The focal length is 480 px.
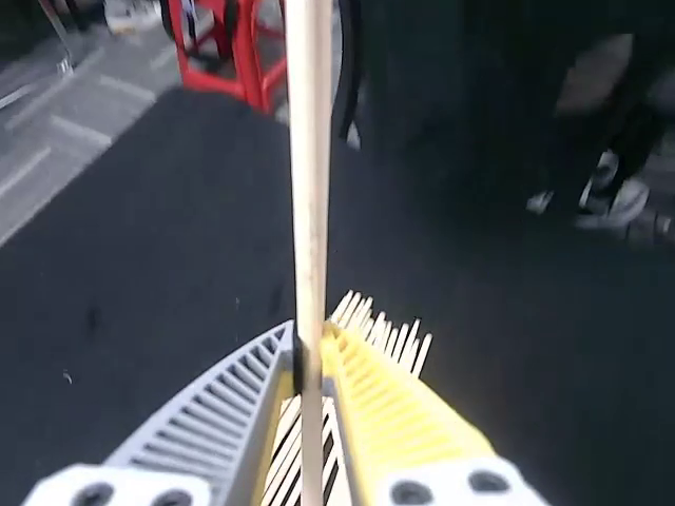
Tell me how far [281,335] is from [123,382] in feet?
1.049

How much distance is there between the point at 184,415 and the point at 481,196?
0.450m

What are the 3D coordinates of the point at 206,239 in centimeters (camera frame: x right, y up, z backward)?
(-11.7, 0.7, -46.6)

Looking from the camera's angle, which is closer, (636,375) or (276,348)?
(276,348)

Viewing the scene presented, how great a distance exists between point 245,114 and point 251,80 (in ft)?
2.560

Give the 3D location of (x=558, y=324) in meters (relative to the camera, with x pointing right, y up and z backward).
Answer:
(0.200, -0.066, -0.415)

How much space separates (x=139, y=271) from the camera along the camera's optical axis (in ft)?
1.467

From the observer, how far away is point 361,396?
100 millimetres

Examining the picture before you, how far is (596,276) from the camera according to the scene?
440mm

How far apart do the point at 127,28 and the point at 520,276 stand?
69.87 inches

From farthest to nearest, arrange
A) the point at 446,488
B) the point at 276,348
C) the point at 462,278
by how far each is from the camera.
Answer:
the point at 462,278
the point at 276,348
the point at 446,488

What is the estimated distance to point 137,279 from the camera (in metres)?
0.442

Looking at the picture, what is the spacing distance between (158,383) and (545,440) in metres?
0.305

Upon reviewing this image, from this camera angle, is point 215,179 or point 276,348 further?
point 215,179

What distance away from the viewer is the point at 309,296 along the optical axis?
0.393ft

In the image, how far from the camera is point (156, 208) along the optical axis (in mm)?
487

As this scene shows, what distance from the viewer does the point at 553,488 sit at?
1.140ft

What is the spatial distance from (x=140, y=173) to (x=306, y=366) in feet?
1.455

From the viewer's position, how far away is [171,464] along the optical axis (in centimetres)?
7.9

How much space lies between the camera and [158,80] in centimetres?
164.2

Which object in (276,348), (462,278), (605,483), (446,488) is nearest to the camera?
(446,488)

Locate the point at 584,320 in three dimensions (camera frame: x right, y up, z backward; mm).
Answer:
(223, -64, -416)
